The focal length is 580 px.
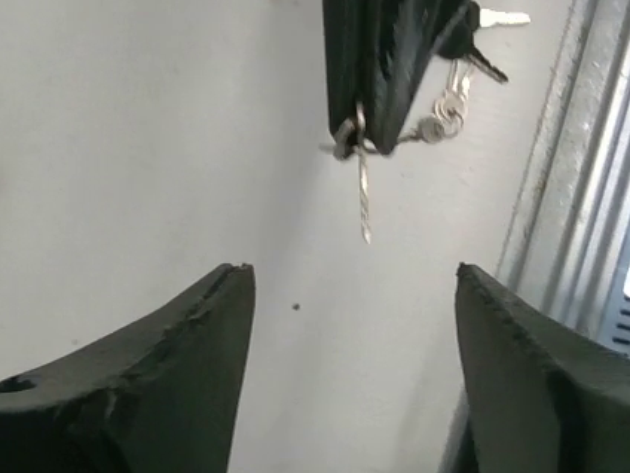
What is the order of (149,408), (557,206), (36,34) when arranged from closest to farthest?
(149,408)
(36,34)
(557,206)

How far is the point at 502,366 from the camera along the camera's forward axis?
0.10 metres

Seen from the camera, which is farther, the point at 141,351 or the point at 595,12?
the point at 595,12

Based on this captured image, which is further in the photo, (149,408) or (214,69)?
(214,69)

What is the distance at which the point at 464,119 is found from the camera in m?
0.40

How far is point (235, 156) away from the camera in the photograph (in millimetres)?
398

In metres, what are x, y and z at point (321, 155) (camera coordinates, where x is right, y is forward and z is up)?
(0.005, 0.400, 0.056)

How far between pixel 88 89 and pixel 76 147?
39 millimetres

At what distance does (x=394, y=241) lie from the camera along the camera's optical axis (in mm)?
410

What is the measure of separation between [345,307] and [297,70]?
0.548 ft

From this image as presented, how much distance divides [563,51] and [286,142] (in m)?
0.21

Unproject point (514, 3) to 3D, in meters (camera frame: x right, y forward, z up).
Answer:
(0.141, 0.394, 0.164)

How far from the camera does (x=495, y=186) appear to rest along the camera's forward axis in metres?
0.41

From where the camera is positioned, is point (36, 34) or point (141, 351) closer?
point (141, 351)

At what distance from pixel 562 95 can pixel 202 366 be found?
0.38 m

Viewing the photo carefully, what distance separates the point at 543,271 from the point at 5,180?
1.238 feet

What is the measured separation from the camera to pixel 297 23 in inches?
15.31

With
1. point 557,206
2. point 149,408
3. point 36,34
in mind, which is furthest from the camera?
point 557,206

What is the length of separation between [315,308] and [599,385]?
34.5 cm

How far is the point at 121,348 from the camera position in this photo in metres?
0.09

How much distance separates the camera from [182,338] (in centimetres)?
9.7

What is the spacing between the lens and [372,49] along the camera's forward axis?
0.12 meters

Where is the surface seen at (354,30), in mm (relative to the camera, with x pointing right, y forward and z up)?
(9, 123, 44)
